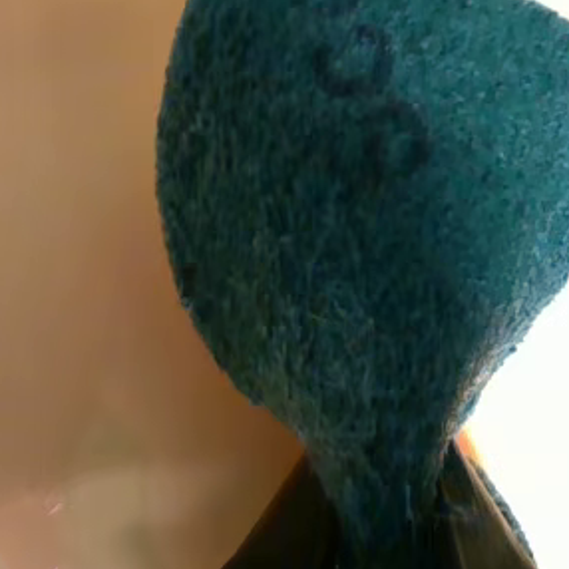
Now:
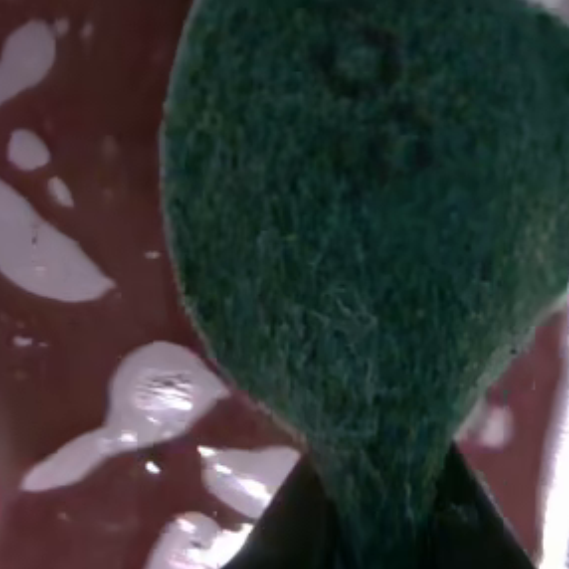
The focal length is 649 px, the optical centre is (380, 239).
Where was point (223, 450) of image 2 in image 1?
out of view
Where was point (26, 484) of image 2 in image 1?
out of view
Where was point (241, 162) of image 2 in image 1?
moved
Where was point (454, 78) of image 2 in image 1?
moved
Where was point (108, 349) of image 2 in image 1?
out of view
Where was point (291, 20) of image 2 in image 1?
moved
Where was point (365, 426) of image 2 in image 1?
moved
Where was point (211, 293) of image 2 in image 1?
on the gripper
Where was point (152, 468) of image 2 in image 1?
out of view
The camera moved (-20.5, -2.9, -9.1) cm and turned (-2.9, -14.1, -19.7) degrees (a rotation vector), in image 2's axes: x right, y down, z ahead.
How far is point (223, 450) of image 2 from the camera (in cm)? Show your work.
Same point in image 1: out of view, so can't triangulate
Depth by eye ~ 15.0 cm
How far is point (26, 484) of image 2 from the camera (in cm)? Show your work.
Same point in image 1: out of view, so can't triangulate
Depth by eye ~ 14.3 cm
